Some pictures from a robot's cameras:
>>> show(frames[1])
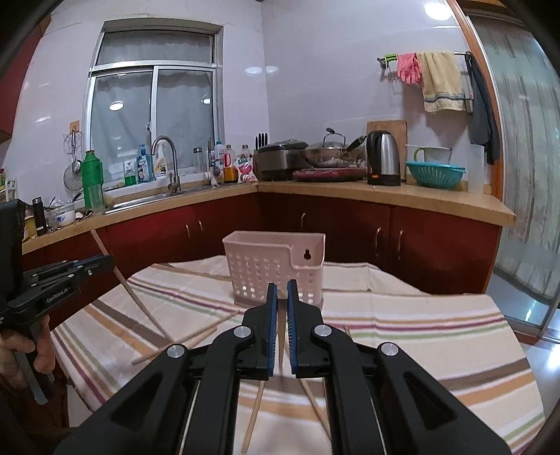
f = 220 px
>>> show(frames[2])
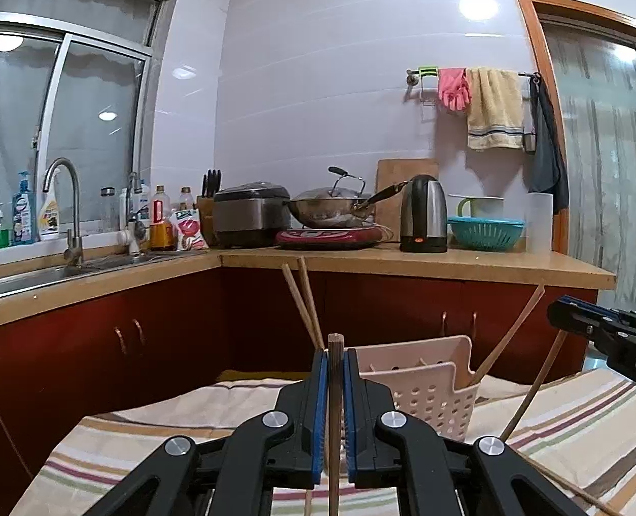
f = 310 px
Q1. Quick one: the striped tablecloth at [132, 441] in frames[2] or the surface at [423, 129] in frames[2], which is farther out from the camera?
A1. The surface at [423, 129] in frames[2].

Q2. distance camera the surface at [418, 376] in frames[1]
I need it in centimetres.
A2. About 4.2 cm.

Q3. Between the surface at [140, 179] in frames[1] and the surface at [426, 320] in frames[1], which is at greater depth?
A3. The surface at [140, 179] in frames[1].

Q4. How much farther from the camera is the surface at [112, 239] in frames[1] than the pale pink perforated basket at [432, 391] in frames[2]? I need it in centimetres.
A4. 39.0 cm.

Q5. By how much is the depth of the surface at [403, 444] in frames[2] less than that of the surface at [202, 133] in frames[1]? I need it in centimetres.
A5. 148.8 cm.

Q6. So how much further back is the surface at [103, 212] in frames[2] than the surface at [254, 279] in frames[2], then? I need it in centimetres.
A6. About 21.1 cm.

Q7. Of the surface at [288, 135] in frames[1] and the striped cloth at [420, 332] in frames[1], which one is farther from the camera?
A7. The surface at [288, 135] in frames[1].

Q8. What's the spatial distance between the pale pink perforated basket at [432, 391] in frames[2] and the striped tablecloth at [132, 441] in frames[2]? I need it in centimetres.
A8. About 40.7 cm.

